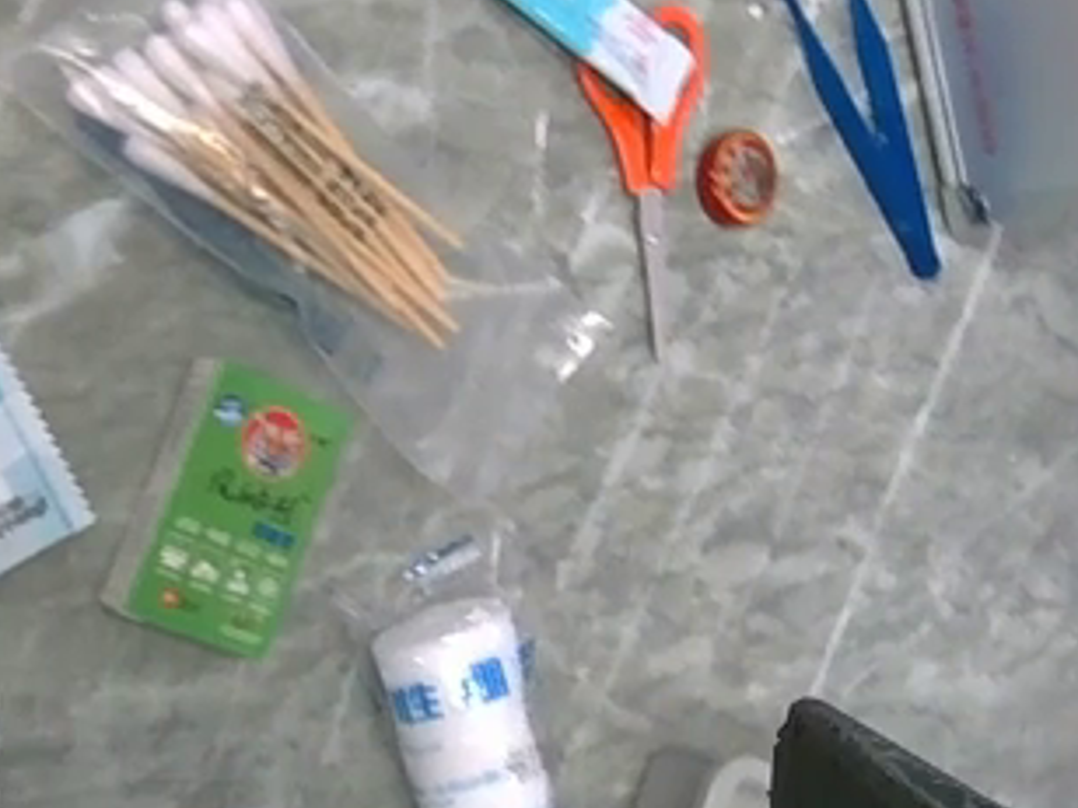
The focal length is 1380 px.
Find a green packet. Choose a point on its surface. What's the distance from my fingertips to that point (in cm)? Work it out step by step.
Where the fingertips would meet: at (378, 717), depth: about 14.9 cm
Green packet: at (246, 466), depth: about 29.2 cm
Ahead = object depth - fingertip depth = 29.2 - 14.9 = 14.3 cm
Right of the fingertips: about -3.4 cm
Down from the fingertips: about -3.6 cm
Distance = sqrt(ahead^2 + right^2 + down^2) = sqrt(14.3^2 + (-3.4)^2 + (-3.6)^2) = 15.1 cm
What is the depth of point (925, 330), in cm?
43.2
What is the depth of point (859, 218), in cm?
41.2
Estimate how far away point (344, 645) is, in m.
0.33
